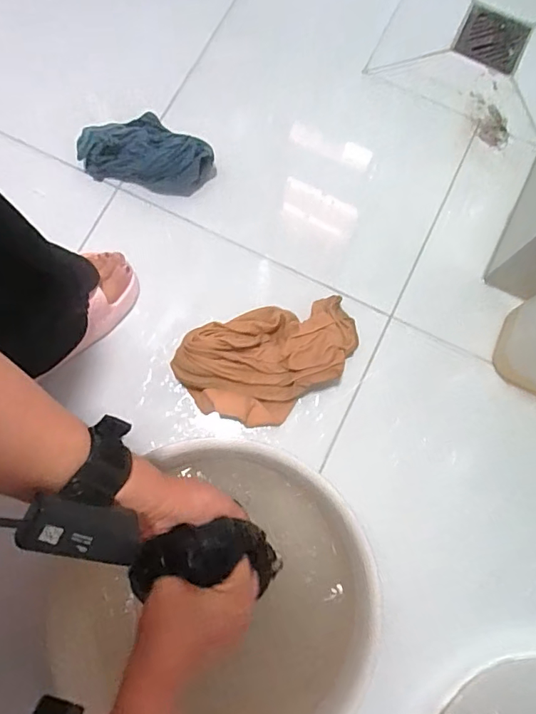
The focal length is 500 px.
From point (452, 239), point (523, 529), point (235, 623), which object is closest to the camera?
point (235, 623)

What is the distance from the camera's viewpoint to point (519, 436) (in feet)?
2.04

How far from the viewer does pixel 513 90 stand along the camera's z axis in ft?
2.41

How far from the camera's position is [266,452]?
494 millimetres

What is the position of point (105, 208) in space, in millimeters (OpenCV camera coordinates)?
(-220, -201, 676)

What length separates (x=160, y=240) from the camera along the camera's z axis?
676 mm

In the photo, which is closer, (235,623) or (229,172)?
(235,623)

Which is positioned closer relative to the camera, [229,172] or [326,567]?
[326,567]

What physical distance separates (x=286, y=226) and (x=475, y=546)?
1.536 ft

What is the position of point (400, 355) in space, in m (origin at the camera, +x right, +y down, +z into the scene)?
(0.169, -0.001, 0.637)

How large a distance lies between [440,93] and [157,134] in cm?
40.8

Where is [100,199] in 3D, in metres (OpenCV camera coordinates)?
(-0.227, -0.213, 0.674)

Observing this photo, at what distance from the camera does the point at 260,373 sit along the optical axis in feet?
1.92

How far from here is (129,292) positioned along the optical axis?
0.62 meters

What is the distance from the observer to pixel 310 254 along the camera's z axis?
0.66 meters

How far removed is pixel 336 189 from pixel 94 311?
0.36 m

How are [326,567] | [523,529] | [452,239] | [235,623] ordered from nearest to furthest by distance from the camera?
[235,623] → [326,567] → [523,529] → [452,239]

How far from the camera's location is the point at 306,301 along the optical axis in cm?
65.1

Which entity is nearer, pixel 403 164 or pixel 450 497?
pixel 450 497

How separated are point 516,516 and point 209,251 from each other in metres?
0.51

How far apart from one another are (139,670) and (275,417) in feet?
1.06

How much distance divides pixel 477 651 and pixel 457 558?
0.10 m

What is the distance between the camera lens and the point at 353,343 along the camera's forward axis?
61.7cm
